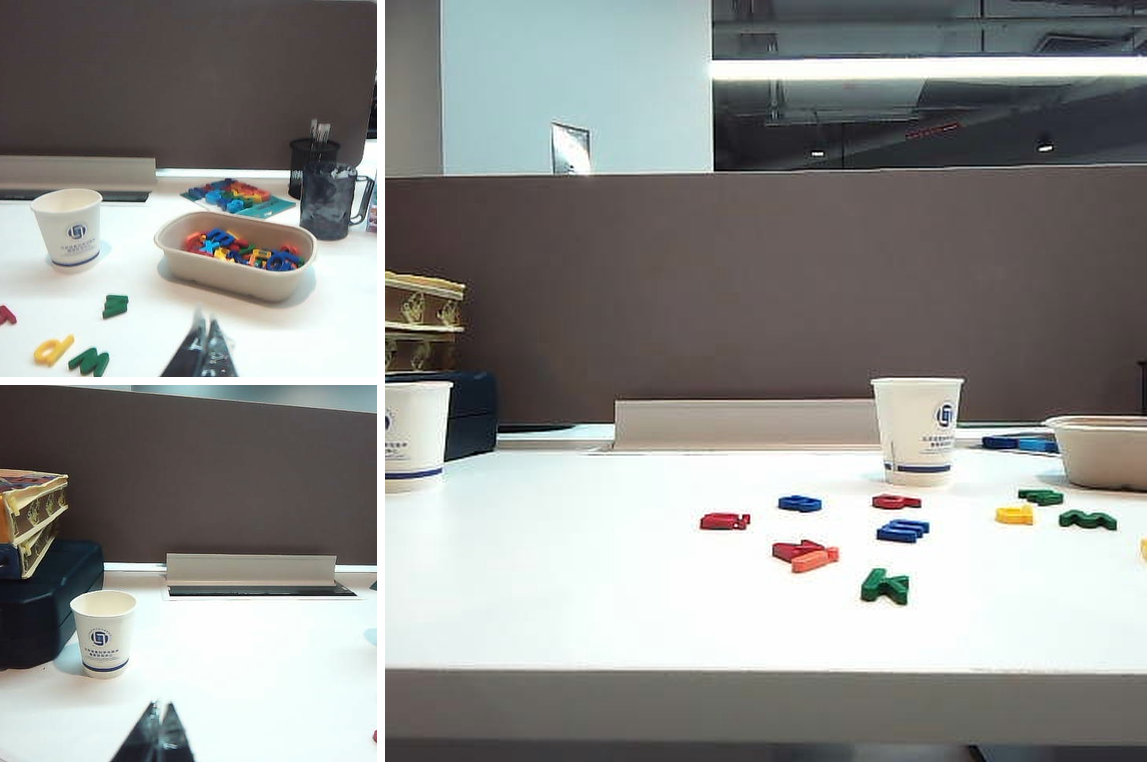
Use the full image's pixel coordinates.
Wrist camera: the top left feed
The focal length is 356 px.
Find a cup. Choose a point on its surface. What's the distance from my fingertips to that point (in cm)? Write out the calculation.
Where the fingertips would meet: at (205, 326), depth ≈ 9.6 cm
Cup: at (68, 228), depth ≈ 40.1 cm
Forward = object depth - fingertip depth = 40.1 - 9.6 = 30.5 cm
Right of the fingertips ≈ -18.2 cm
Down from the fingertips ≈ 0.9 cm
Total distance = √(forward² + right² + down²) = √(30.5² + (-18.2)² + 0.9²) = 35.5 cm
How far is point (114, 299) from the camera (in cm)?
37.7
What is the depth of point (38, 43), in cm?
64.7
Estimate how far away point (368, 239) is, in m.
0.518
